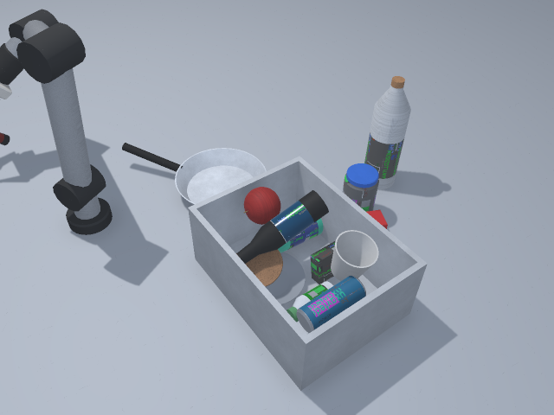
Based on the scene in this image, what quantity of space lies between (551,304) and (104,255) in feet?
3.341

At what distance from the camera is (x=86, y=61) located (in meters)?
1.860

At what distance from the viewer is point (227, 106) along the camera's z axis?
1679 millimetres

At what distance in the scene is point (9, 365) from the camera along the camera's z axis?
103.1cm

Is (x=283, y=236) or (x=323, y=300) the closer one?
(x=323, y=300)

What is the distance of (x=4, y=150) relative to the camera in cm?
150.0

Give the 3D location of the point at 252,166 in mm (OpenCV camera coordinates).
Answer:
(-67, -112, 1437)

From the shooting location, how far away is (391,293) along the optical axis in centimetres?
99.3

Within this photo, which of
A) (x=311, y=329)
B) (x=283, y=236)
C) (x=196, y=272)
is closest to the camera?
(x=311, y=329)

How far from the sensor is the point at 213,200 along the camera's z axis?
1129 mm

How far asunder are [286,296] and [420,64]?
1.147m

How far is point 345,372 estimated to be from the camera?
1035mm

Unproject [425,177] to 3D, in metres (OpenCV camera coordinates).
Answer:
(0.410, -0.082, 1.453)

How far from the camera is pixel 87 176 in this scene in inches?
46.84

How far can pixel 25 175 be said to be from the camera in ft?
4.687

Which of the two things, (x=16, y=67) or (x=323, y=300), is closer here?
(x=323, y=300)

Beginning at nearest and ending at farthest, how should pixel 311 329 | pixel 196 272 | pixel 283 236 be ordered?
pixel 311 329
pixel 283 236
pixel 196 272

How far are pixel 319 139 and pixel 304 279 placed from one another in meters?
0.544

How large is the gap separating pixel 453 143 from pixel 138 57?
1.129 meters

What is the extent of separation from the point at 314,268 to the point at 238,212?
0.708 ft

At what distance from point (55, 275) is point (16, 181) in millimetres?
373

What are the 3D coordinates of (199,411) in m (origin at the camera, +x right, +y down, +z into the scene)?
(-0.143, 0.377, 0.974)
